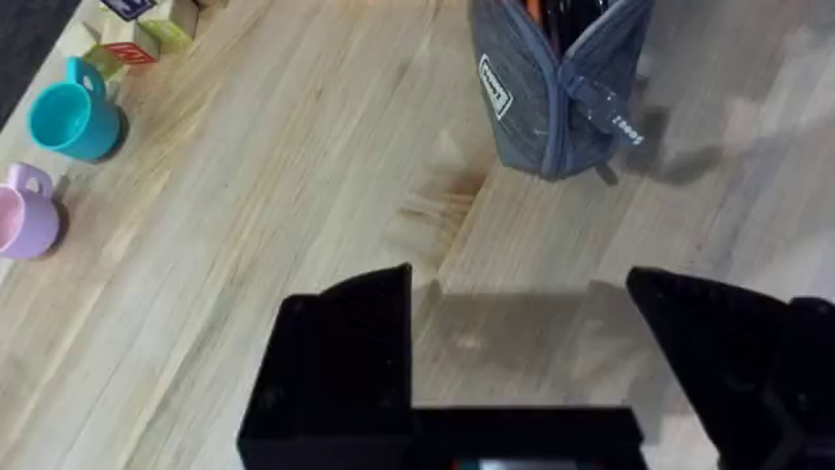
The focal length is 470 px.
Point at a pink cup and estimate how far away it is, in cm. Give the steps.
Pixel: (28, 208)
Endpoints: (29, 166), (29, 257)
Apparent size = 257 − 166 = 91 px
True size ≈ 7.0 cm
Distance from the camera = focal length × true size / apparent size = 470 × 7.0 / 91 = 36.2 cm
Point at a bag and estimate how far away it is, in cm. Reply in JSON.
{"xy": [555, 97], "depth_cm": 25.2}
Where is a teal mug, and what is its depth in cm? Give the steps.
Pixel: (73, 116)
Endpoints: (52, 149), (105, 86)
Apparent size = √((105 − 52)² + (149 − 86)²) = 82 px
True size ≈ 6.4 cm
Distance from the camera = focal length × true size / apparent size = 470 × 6.4 / 82 = 36.7 cm
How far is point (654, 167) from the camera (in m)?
0.308
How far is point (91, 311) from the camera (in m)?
0.368
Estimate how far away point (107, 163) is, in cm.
39.1
